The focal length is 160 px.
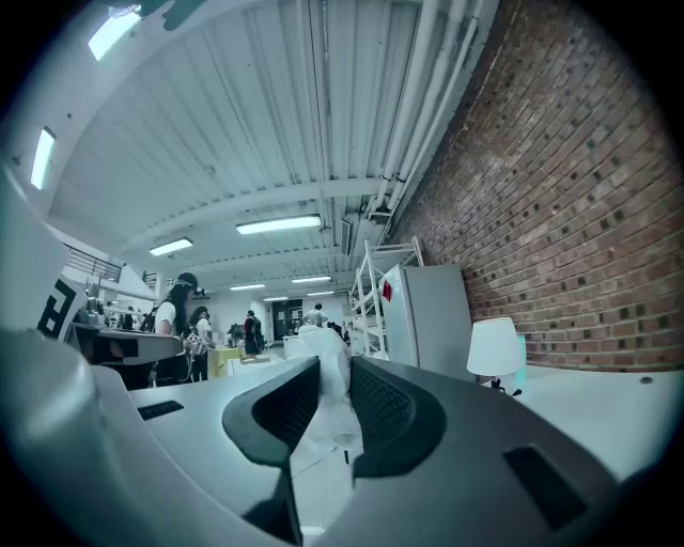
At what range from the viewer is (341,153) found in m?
1.576

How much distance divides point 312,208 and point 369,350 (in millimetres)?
2336

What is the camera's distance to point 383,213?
210.7cm

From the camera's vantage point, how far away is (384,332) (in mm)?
1468

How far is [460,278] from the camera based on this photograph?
108.0 centimetres

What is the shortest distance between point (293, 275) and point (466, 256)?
163.36 inches

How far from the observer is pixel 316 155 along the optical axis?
4.828ft

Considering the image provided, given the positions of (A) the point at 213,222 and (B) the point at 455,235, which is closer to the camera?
(B) the point at 455,235

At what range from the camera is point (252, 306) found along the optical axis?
4.609 m

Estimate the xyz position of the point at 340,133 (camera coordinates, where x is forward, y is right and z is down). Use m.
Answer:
(1.337, 0.000, -1.456)

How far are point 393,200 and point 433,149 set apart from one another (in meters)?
0.731

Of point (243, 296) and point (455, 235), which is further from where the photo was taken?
point (243, 296)

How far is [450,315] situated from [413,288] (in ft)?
1.140

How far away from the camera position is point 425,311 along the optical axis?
100.9cm

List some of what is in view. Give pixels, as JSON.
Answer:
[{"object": "wad", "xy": [328, 394]}]

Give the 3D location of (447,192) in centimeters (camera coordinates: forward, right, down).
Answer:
(119.7, 95.4, -73.7)

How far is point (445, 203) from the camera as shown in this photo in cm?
125.5

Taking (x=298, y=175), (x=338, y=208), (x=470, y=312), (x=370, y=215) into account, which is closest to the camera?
(x=470, y=312)
